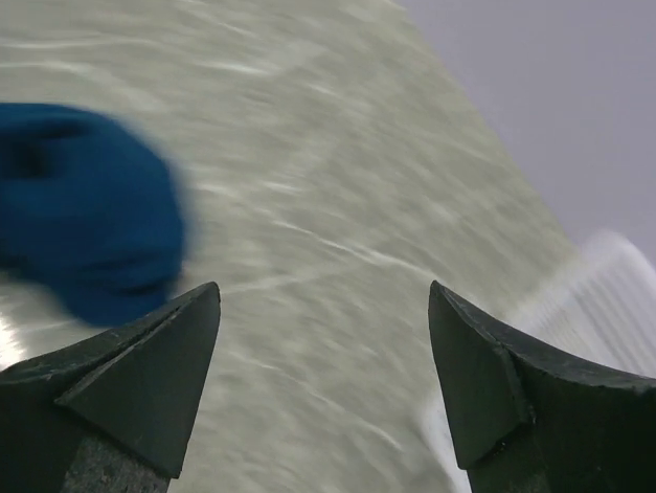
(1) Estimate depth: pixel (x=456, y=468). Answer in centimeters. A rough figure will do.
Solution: around 43cm
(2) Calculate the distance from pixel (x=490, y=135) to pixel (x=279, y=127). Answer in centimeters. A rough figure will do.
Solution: around 30cm
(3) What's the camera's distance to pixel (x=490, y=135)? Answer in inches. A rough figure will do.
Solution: around 22in
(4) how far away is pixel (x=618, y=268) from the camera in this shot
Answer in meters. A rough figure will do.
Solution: around 0.54m
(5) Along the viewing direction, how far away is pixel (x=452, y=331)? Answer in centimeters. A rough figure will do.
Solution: around 12cm
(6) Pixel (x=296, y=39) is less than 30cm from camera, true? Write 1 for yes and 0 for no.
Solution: 0
